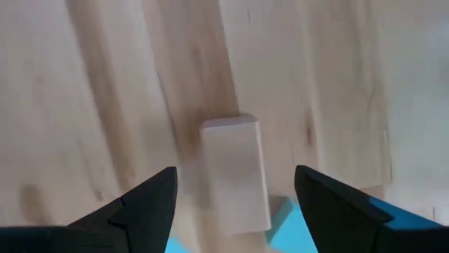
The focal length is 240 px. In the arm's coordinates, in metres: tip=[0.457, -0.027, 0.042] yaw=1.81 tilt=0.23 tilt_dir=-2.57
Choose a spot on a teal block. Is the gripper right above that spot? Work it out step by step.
Teal block: pixel (289, 237)
Going straight down, the gripper lands at: (238, 163)
Error right in the picture ≈ 0.033 m
Error up in the picture ≈ -0.050 m
Picture right, in the arm's axes = (cos(yaw), sin(yaw)) = (cos(1.81), sin(1.81)) = (-0.237, 0.972)
Picture up, in the arm's axes = (-sin(yaw), cos(yaw)) = (-0.972, -0.237)
Move = error right · picture right + error up · picture up = 0.033 · (-0.237, 0.972) + (-0.050) · (-0.972, -0.237) = (0.041, 0.044) m
New position = tip + move = (0.457, -0.027) + (0.041, 0.044) = (0.498, 0.017) m
Length of the move = √(0.041² + 0.044²) = 0.060 m
Lined up (within 0.02 m)? 0.060 ≥ 0.02, so no
